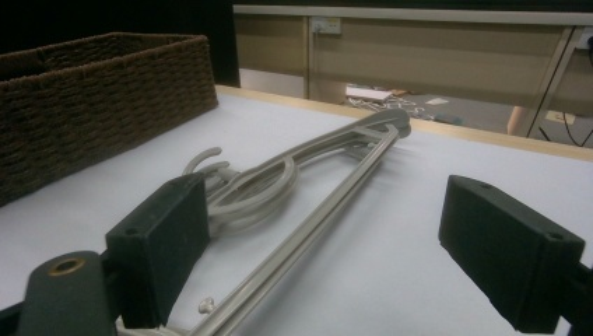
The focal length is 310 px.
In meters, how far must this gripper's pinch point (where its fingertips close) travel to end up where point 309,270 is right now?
0.159

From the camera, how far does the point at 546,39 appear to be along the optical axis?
1.263m

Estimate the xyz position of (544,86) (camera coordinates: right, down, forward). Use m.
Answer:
(1.102, -0.363, 1.338)

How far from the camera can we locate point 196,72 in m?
0.511

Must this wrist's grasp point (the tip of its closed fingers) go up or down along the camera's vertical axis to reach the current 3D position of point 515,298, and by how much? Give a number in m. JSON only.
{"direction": "down", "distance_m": 0.027}

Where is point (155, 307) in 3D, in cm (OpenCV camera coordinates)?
(-3.3, 3.3, 7.2)

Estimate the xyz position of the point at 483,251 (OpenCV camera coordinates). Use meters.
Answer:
(0.054, 0.024, 0.088)

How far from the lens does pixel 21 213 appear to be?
31.9cm

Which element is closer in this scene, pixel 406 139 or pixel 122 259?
pixel 122 259

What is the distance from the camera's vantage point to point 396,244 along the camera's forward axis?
0.892 feet

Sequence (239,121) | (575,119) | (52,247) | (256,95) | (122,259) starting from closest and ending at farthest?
(122,259)
(52,247)
(239,121)
(256,95)
(575,119)

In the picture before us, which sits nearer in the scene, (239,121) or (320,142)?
(320,142)

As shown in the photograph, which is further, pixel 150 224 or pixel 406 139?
pixel 406 139

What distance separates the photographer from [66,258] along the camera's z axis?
64 mm

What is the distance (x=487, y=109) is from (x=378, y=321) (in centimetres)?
245.5

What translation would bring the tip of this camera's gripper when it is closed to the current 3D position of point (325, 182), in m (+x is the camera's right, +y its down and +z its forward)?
(0.025, 0.011, 0.243)

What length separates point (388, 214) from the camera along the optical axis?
0.304m

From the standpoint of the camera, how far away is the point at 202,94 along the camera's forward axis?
20.96 inches

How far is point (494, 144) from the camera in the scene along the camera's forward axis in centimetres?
42.0

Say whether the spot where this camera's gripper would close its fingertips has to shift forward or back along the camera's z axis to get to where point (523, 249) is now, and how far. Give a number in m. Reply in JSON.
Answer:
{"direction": "back", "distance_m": 0.038}

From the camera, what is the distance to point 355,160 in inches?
15.60

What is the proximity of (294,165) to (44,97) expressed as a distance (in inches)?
11.39

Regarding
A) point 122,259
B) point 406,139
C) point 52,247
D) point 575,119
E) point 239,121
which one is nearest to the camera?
point 122,259

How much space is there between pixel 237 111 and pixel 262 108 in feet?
0.150

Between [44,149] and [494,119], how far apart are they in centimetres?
240.3

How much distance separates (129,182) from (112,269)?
1.107ft

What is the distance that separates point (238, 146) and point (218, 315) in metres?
0.280
